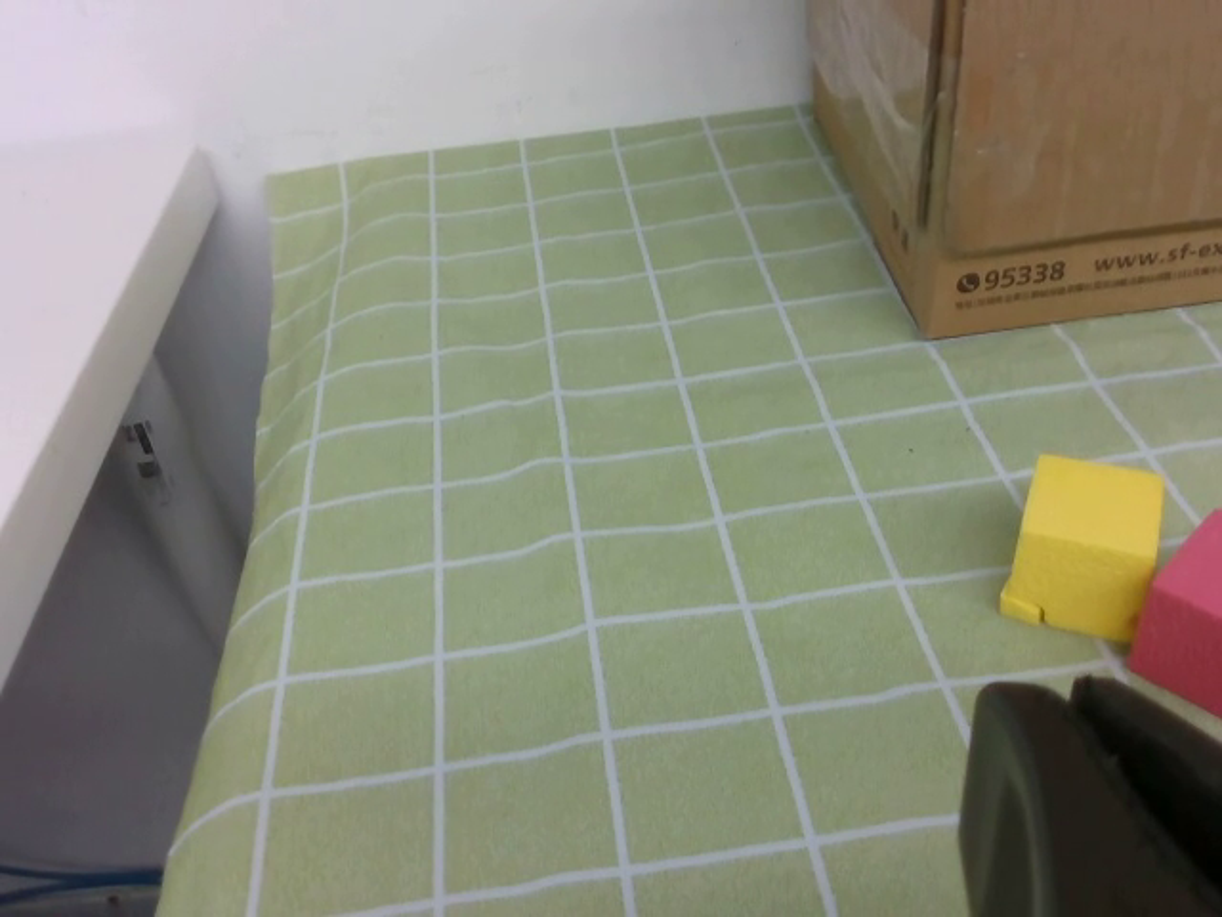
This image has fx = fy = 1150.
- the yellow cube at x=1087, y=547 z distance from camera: 32.7 cm
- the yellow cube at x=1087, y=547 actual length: 5.1 cm
